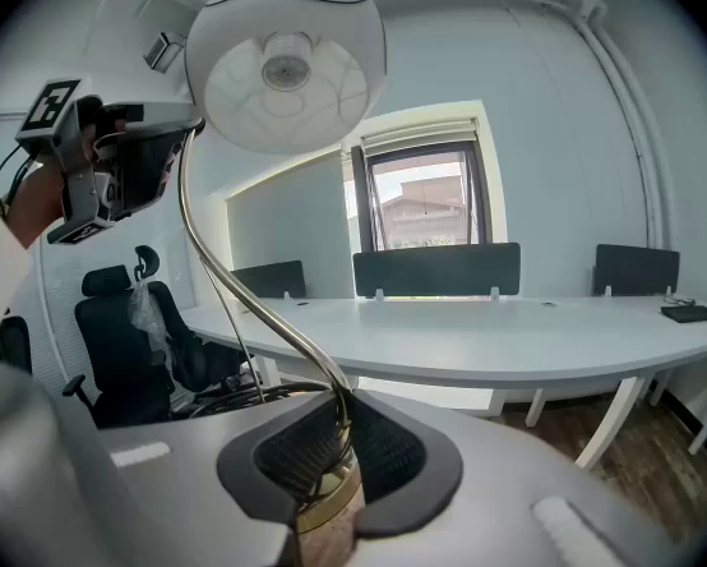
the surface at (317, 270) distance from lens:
133 cm
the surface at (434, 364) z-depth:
38 cm
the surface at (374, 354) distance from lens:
45 cm
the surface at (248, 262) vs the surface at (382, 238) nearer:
the surface at (382, 238)
